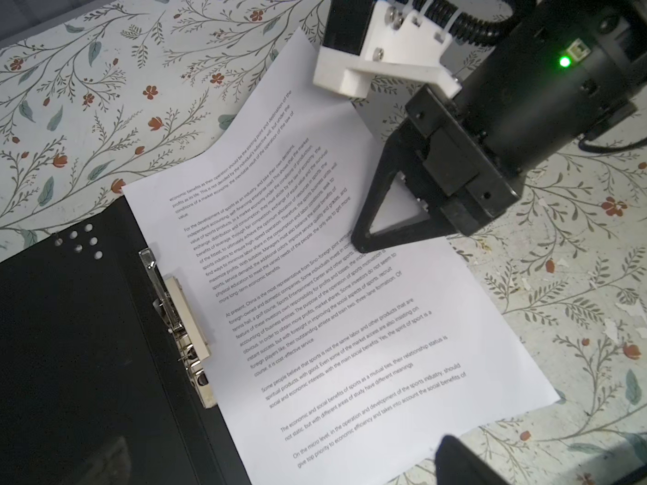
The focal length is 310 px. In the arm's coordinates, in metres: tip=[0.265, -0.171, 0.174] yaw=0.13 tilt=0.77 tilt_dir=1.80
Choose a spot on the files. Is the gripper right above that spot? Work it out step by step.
Files: at (316, 312)
Where the gripper would land: (295, 408)
Gap right in the picture ≈ 0.019 m
Gap up in the picture ≈ 0.071 m
Picture right, in the arm's axes = (cos(yaw), sin(yaw)) = (cos(0.13), sin(0.13)) = (0.992, 0.130)
Picture up, in the arm's axes = (-sin(yaw), cos(yaw)) = (-0.130, 0.992)
Move = gap right × picture right + gap up × picture up = 0.019 × (0.992, 0.130) + 0.071 × (-0.130, 0.992) = (0.010, 0.073) m
New position = tip + move = (0.265, -0.171) + (0.010, 0.073) = (0.275, -0.098) m
Length of the move = √(0.010² + 0.073²) = 0.074 m
Lined up (within 0.02 m)? 0.074 ≥ 0.02, so no
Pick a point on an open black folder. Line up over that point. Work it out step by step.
Open black folder: at (28, 359)
Where the gripper would land: (295, 408)
Gap right in the picture ≈ -0.234 m
Gap up in the picture ≈ 0.037 m
Picture right, in the arm's axes = (cos(yaw), sin(yaw)) = (cos(0.13), sin(0.13)) = (0.992, 0.130)
Picture up, in the arm's axes = (-sin(yaw), cos(yaw)) = (-0.130, 0.992)
Move = gap right × picture right + gap up × picture up = -0.234 × (0.992, 0.130) + 0.037 × (-0.130, 0.992) = (-0.237, 0.006) m
New position = tip + move = (0.265, -0.171) + (-0.237, 0.006) = (0.028, -0.165) m
Length of the move = √((-0.237)² + 0.006²) = 0.237 m
Lined up to begin with (within 0.02 m)? 0.237 ≥ 0.02, so no
